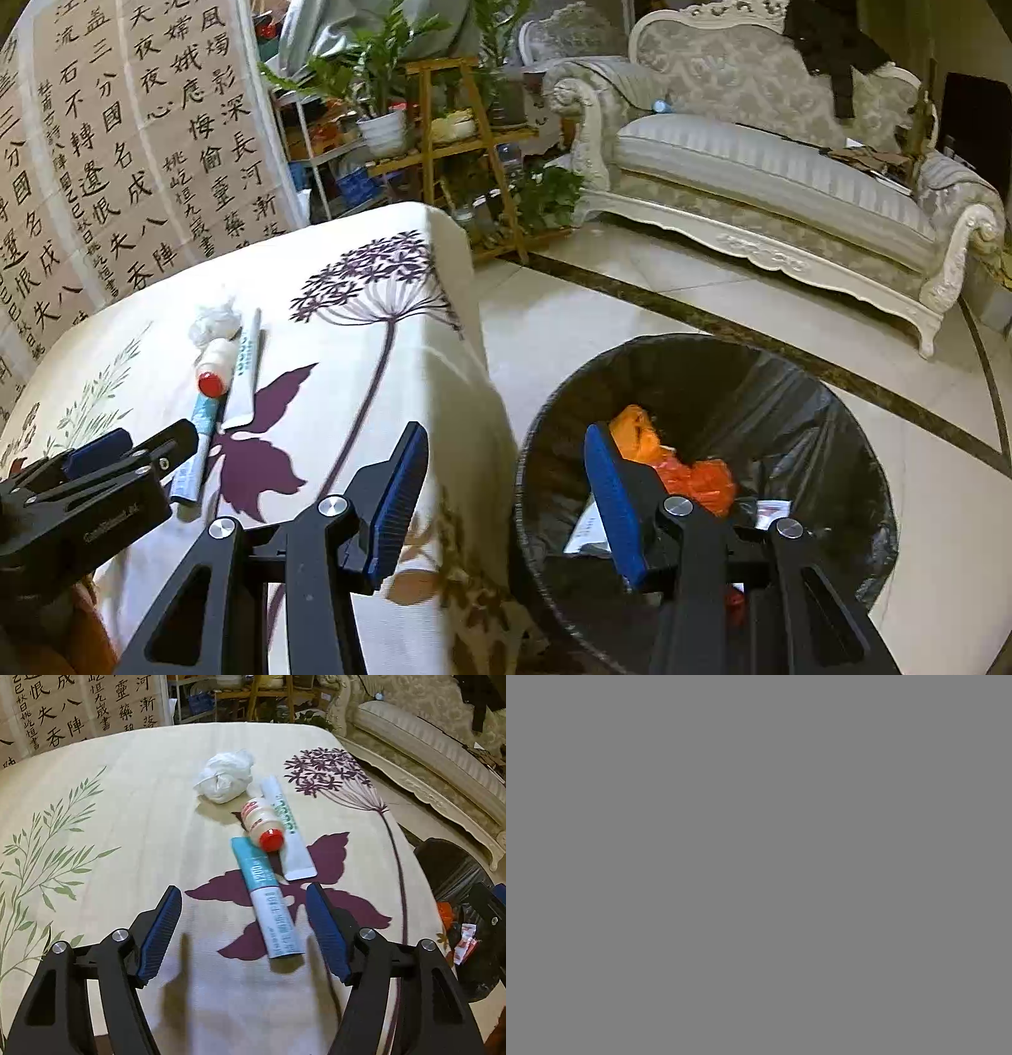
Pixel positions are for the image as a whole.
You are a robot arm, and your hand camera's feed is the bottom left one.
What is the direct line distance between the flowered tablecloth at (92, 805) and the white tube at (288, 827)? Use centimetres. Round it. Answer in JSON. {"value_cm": 20}
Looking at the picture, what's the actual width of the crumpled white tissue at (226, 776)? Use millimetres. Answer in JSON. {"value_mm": 41}
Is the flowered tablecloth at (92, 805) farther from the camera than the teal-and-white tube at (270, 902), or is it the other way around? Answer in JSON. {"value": "flowered tablecloth"}
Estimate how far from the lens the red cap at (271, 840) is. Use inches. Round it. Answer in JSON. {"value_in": 6}
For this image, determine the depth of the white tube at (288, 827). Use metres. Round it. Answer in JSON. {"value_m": 0.17}
